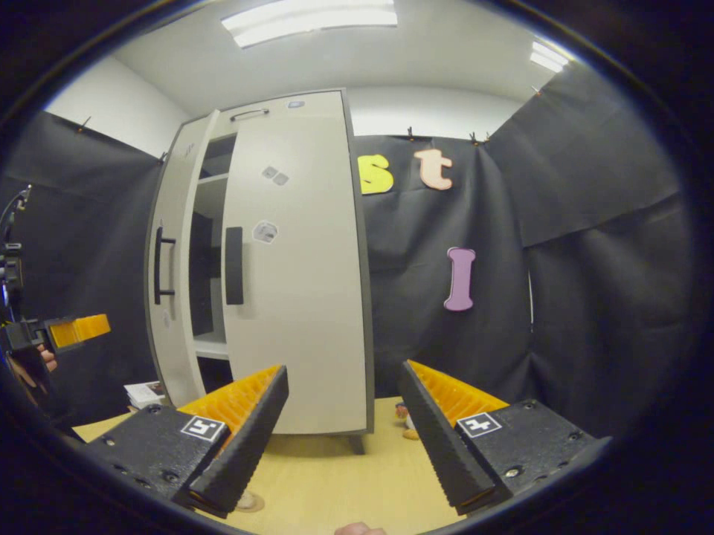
Is the cabinet at [277, 260] nearer to the point the photo was taken from than the spot at [453, 119]? Write 1 for yes and 0 for no.

1

Say the depth of the spot at [485, 239]. Report lengths in cm. Number only.

96.4

The flat black handle at [233, 265] — depth in cm? Number only.

41.1

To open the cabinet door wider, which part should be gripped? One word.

Handle

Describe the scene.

A pale cabinet with dark edges stands on a light wood surface, with one door partly open. Black cloth hangs behind it, decorated with yellow, peach and purple letter shapes. Two black gripper jaws with orange pads reach in from the bottom, and another orange-tipped gripper is at the left.

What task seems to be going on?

A robot or hand-held gripper seems to be opening or closing a cabinet door.

Find the depth of the spot at [355, 331]. Report lengths in cm. Number only.

42.7

